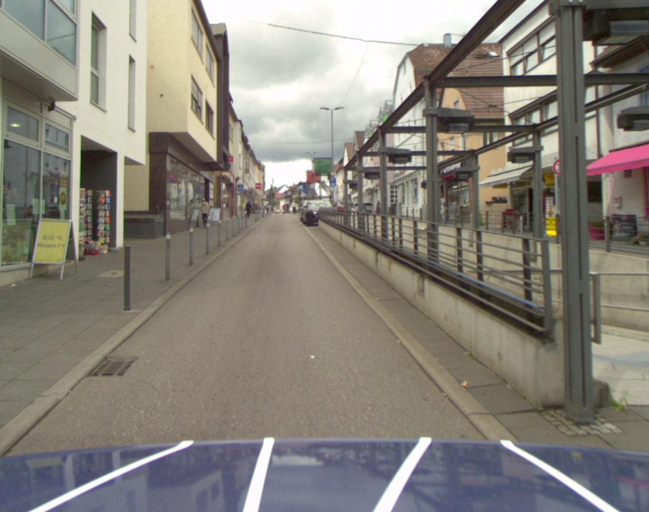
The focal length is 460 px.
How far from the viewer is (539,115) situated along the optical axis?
929 inches

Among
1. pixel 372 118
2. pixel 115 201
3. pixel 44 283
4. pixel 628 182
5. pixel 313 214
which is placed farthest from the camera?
pixel 372 118

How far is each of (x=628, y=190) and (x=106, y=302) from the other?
17.6m

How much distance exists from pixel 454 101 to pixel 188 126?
21.6 meters

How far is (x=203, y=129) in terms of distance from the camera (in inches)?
862

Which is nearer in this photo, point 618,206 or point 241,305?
point 241,305

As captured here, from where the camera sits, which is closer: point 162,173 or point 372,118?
point 162,173

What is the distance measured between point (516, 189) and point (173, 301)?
22.2 meters

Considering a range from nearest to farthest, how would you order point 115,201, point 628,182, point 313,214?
1. point 115,201
2. point 628,182
3. point 313,214

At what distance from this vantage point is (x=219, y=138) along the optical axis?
27181 mm

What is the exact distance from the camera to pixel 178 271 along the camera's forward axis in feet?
35.1

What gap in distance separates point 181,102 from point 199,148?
383 centimetres

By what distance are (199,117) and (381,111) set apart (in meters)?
41.2

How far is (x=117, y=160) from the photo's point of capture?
505 inches

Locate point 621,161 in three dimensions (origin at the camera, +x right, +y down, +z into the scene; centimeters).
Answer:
(912, -305, 1562)

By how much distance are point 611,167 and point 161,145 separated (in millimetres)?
16265

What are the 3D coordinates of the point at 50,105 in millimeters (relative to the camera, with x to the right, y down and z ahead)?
(-5584, -2992, 8417)

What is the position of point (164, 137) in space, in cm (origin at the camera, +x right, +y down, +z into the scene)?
(-687, -493, 1829)

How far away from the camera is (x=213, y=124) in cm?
2597

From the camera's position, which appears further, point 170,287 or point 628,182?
point 628,182

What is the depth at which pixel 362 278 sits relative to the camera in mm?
9159

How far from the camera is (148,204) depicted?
60.6 feet

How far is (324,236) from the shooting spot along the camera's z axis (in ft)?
61.1
